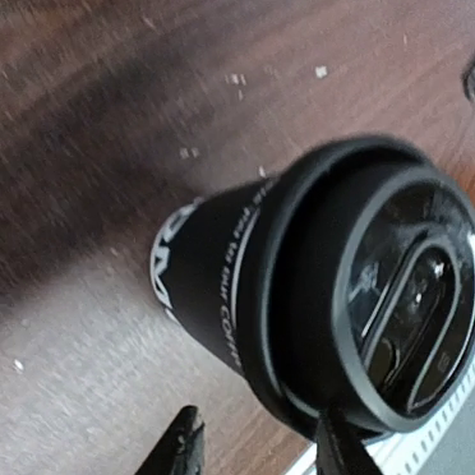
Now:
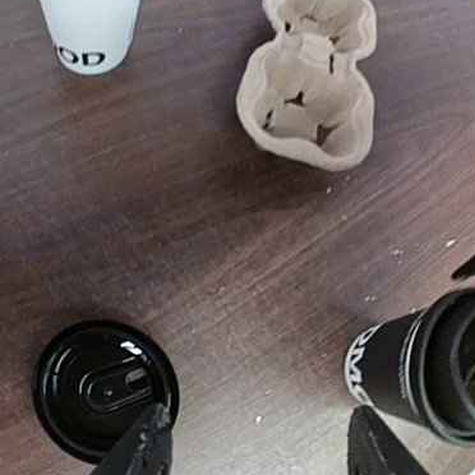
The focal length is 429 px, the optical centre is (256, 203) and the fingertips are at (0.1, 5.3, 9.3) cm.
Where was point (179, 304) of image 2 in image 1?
out of view
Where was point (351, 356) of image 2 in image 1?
[155, 258]
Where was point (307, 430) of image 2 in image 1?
[100, 374]
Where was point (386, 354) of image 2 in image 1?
[204, 259]
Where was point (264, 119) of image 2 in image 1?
out of view
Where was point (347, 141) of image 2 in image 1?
out of view
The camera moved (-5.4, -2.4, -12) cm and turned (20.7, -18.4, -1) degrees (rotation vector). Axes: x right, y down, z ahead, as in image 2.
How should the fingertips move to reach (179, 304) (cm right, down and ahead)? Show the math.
Match in image 1: out of view, so can't triangulate
Estimated depth ≈ 27.7 cm
Right of the camera ≈ -5.1 cm
Down from the camera ≈ 6.7 cm
Offset = (right, down, depth) − fingertips = (-5.1, 6.7, 27.7) − (0.1, 5.3, 9.3) = (-5.2, 1.4, 18.4) cm
Is that point where the fingertips would close? no
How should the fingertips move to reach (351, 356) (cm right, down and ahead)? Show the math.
Match in image 1: (155, 258)
Lens distortion: too large to triangulate
Estimated depth ≈ 28.4 cm
Right of the camera ≈ 6.7 cm
Down from the camera ≈ 10.8 cm
Offset = (right, down, depth) − fingertips = (6.7, 10.8, 28.4) − (0.1, 5.3, 9.3) = (6.6, 5.5, 19.1) cm
Is that point where the fingertips would close? no
